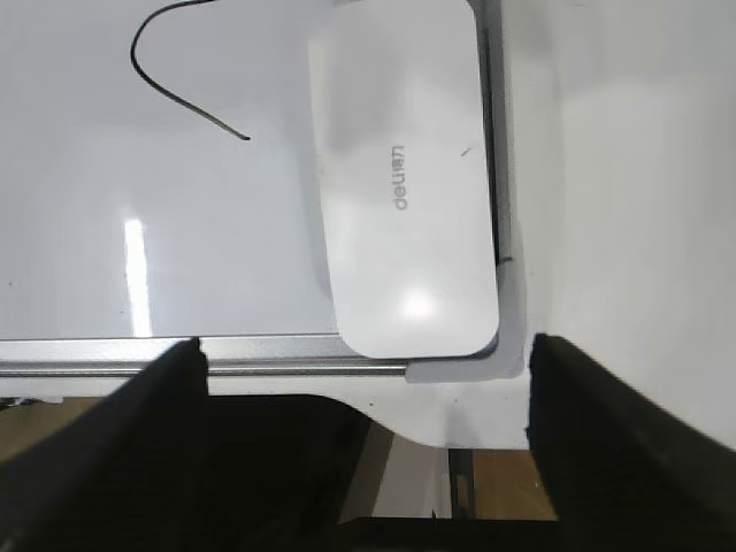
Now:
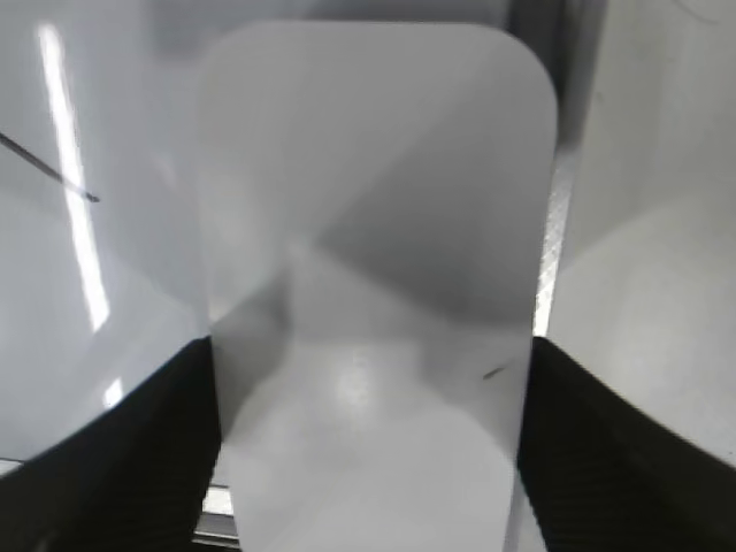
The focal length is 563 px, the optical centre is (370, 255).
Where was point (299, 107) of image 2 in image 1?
[370, 35]
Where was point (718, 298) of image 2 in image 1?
[630, 150]
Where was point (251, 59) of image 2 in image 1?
[346, 17]
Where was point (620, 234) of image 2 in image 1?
[560, 116]
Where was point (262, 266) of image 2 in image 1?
[354, 120]
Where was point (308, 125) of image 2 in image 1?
[374, 42]
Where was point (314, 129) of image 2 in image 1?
[377, 44]
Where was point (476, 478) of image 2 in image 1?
[485, 234]
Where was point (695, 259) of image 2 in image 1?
[609, 126]
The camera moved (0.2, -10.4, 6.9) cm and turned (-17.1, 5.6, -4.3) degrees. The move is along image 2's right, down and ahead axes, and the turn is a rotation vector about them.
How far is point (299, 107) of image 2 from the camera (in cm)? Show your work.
Same point in image 1: (370, 35)
Lens distortion: small
Without the rotation = (370, 35) rotated by (17.1, -5.6, 4.3) degrees = (336, -195)
Shift in y = -195 − 107 = -302 px
Pixels from centre = -195 − 255 = -450 px
Depth = (focal length × move down − pixels from centre × move ahead) ÷ shift = (563 × (-10.4) − (-450) × 6.9) ÷ (-302) = (-5855.2 − (-3105)) ÷ (-302) = -2750.2 ÷ (-302) = 9.1 cm
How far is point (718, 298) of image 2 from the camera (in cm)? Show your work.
Same point in image 1: (630, 150)
Lens distortion: small
Without the rotation = (630, 150) rotated by (17.1, -5.6, 4.3) degrees = (602, -11)
Shift in y = -11 − 298 = -309 px
Pixels from centre = -11 − 255 = -266 px
Depth = (focal length × move down − pixels from centre × move ahead) ÷ shift = (563 × (-10.4) − (-266) × 6.9) ÷ (-309) = (-5855.2 − (-1835.4)) ÷ (-309) = -4019.8 ÷ (-309) = 13.0 cm
